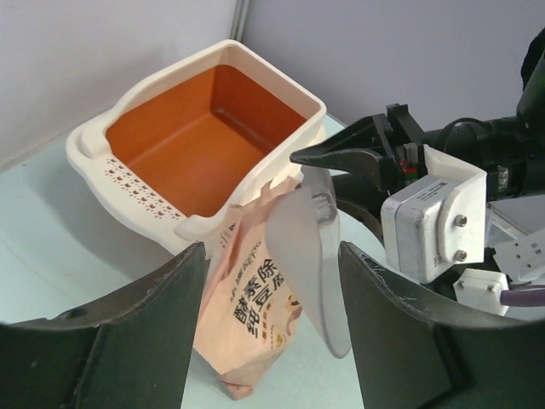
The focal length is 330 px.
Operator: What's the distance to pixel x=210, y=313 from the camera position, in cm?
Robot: 29 centimeters
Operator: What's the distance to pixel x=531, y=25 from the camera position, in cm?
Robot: 59 centimeters
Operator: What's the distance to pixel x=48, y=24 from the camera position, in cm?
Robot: 47 centimeters
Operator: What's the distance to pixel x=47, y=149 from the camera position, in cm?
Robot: 58 centimeters
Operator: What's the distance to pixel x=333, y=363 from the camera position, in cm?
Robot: 53 centimeters
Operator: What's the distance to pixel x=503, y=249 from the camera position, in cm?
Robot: 51 centimeters
